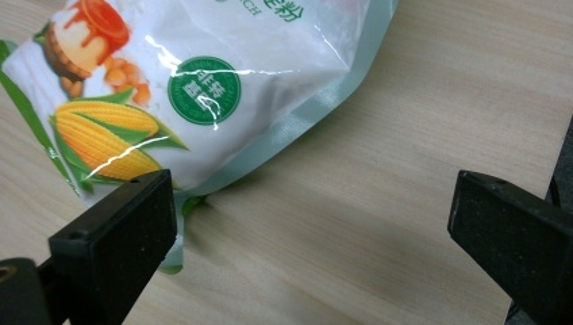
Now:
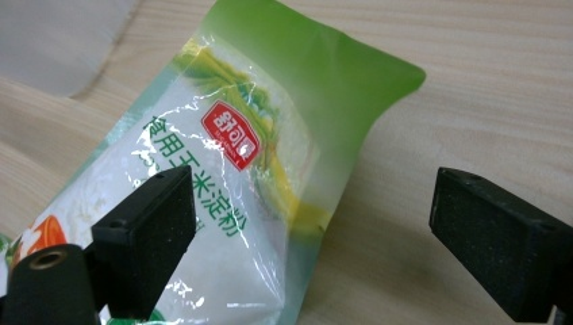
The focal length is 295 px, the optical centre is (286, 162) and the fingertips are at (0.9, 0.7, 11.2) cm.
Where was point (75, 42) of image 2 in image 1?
out of view
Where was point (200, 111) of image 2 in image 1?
out of view
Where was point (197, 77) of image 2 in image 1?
out of view
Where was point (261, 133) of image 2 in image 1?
out of view
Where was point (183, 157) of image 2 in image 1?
out of view
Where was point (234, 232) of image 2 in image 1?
[292, 19]
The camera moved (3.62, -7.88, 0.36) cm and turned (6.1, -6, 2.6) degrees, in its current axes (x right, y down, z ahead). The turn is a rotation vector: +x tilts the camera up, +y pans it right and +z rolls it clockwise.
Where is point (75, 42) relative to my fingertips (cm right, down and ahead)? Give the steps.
Same point in image 1: out of view, so can't triangulate
Estimated depth ≈ 19.9 cm
Right of the camera ≈ -14.4 cm
Down from the camera ≈ -8.2 cm
Offset = (right, down, depth) - fingertips = (-14.4, -8.2, 19.9) - (0.9, 0.7, 11.2) = (-15.3, -8.9, 8.7) cm
If I closed now, would that point be between the fingertips? no
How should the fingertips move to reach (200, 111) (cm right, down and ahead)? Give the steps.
Same point in image 1: out of view, so can't triangulate
Estimated depth ≈ 14.8 cm
Right of the camera = (x - centre x) * depth / focal length = (200 - 286) * 14.8 / 295 = -4.3 cm
Down from the camera = (y - centre y) * depth / focal length = (111 - 162) * 14.8 / 295 = -2.6 cm
Offset = (right, down, depth) - fingertips = (-4.3, -2.6, 14.8) - (0.9, 0.7, 11.2) = (-5.2, -3.3, 3.6) cm
If I closed now, would that point be between the fingertips? no
